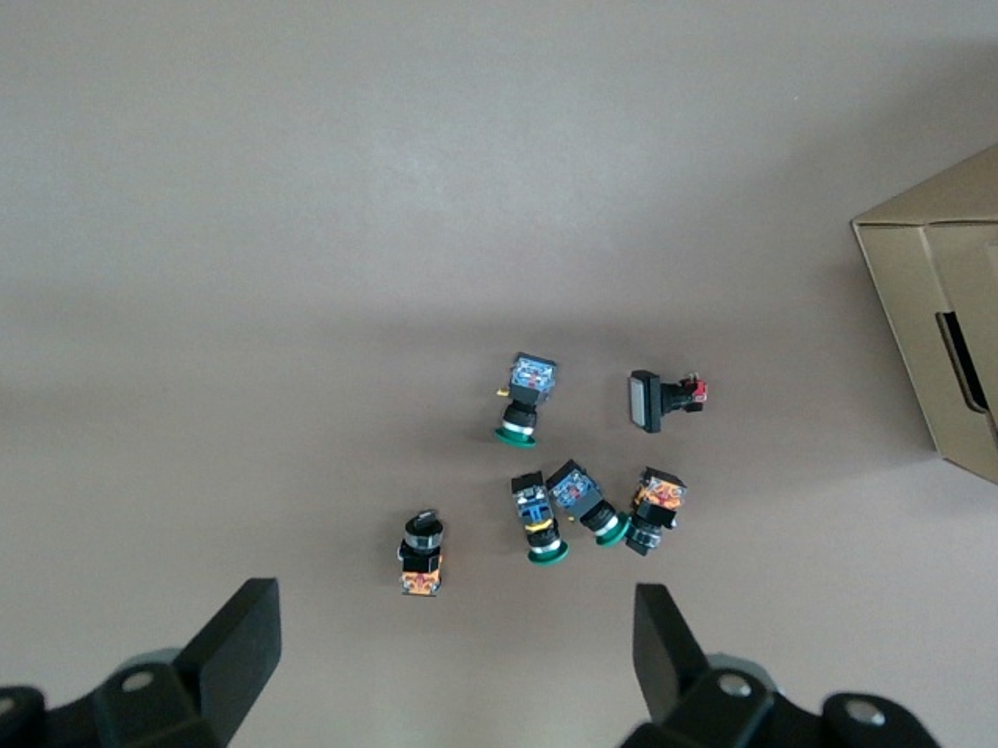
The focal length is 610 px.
Hey, is the green-capped push buttons at [537, 510] within 21 centimetres of your fingertips right now?
A. No
B. Yes
Answer:
A.
